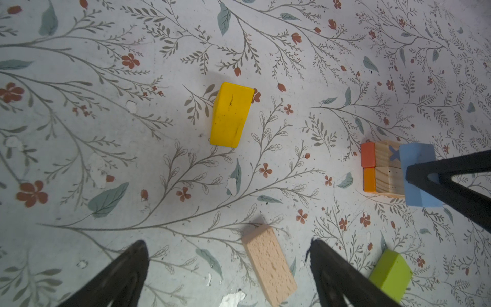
Which object is farther from the gripper's fingertips in 3D space, the tan block at (261, 245) or the orange block at (369, 172)? The orange block.
Would the fingertips end up beyond the yellow block at (234, 97) if the gripper moved forward exactly 50 millimetres? Nope.
In terms of the image's left and right, which way does the orange block at (369, 172) go to reach the yellow block at (234, 97)? Left.
